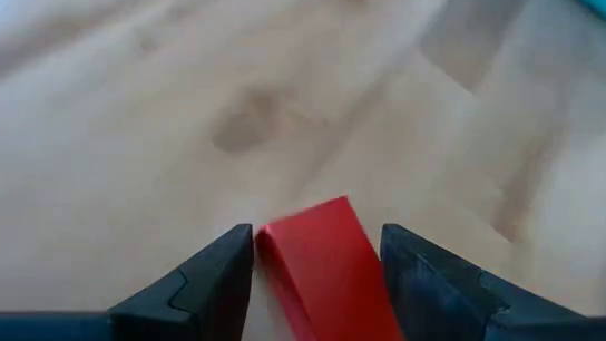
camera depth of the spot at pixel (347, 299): 95 millimeters.
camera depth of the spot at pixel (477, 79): 185 millimeters.
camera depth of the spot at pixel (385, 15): 182 millimeters.
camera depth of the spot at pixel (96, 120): 107 millimeters.
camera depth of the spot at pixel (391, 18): 182 millimeters.
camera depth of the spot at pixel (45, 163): 97 millimeters.
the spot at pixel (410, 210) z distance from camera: 134 millimeters.
